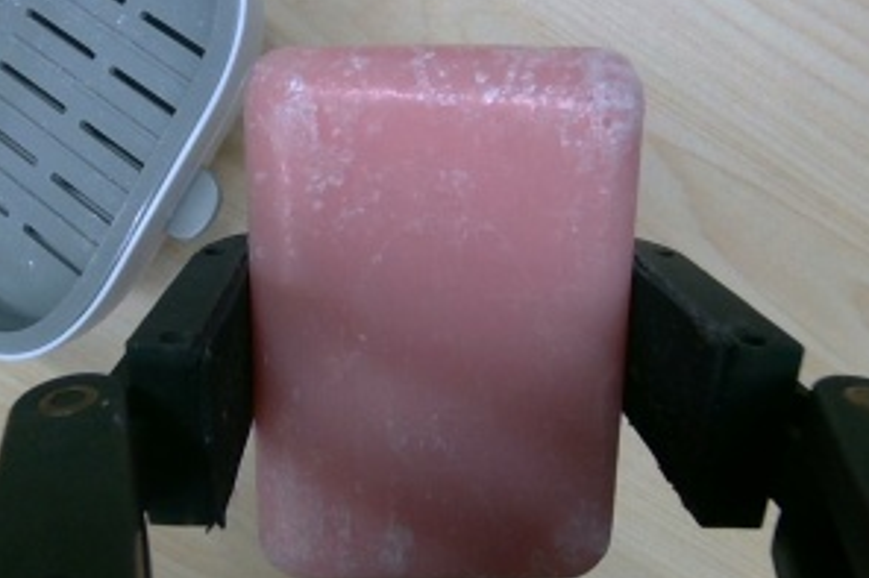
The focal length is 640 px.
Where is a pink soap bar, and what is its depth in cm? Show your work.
Location: (444, 156)
Edges: (256, 313), (626, 313)
Apparent span = 626 - 256 = 370 px
True span: about 4.9 cm
Distance = focal length * true span / apparent span = 640 * 4.9 / 370 = 8.5 cm
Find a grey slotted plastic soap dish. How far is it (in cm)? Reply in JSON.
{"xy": [57, 107], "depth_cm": 16.8}
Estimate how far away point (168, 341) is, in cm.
7.2
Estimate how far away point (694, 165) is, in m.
0.203
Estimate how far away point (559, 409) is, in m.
0.085
